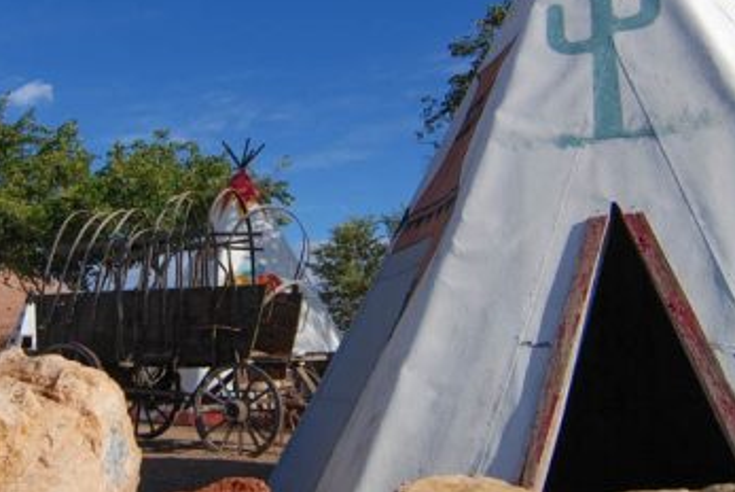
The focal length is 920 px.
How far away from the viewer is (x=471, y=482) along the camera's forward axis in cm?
260

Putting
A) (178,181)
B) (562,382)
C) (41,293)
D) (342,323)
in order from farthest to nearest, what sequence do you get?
(342,323)
(178,181)
(41,293)
(562,382)

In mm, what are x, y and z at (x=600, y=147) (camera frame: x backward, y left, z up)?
(-5121, -1200, 528)

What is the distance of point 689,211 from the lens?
482 cm

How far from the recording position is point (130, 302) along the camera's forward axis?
9352mm

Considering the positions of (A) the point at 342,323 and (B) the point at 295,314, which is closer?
(B) the point at 295,314

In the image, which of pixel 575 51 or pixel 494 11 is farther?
pixel 494 11

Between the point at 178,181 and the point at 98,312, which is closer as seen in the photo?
the point at 98,312

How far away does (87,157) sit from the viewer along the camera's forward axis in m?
22.3

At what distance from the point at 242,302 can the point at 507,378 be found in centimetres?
453

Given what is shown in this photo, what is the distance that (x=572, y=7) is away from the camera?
5678 millimetres

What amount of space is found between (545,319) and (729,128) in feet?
4.69

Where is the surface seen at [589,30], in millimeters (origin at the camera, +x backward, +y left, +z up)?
(-5543, -1257, 1247)

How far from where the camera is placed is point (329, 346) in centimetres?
1605

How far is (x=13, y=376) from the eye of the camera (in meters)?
4.84

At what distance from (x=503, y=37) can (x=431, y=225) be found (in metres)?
1.39

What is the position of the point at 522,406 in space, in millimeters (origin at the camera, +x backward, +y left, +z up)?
(-4387, -668, -709)

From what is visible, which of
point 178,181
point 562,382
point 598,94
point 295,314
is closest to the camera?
point 562,382

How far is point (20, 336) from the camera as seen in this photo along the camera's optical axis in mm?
14469

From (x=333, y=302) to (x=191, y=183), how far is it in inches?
400

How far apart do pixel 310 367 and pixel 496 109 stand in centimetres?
719

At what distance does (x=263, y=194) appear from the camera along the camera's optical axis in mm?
24627

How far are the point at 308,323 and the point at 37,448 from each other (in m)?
11.6
